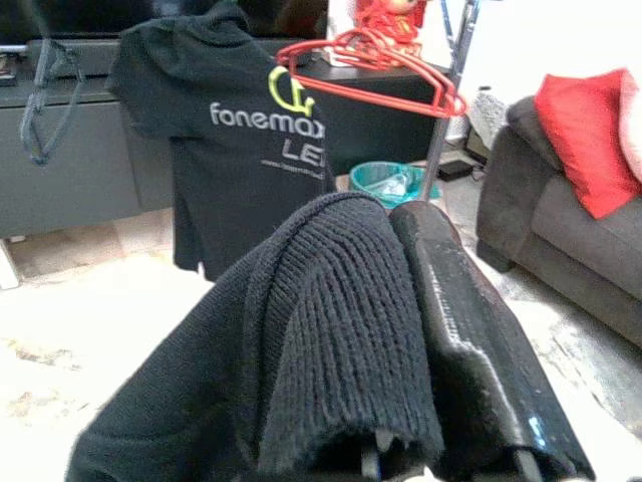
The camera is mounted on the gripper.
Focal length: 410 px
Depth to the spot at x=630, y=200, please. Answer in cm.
98.1 cm

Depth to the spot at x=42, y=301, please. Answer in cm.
109.7 cm

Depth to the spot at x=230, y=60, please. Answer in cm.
57.6 cm

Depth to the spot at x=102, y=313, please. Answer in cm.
107.8 cm

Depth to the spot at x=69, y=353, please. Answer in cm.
96.8 cm

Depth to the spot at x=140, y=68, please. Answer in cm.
62.9 cm

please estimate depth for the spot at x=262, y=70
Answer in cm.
57.5 cm

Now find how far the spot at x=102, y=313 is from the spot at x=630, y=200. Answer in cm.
137.1 cm

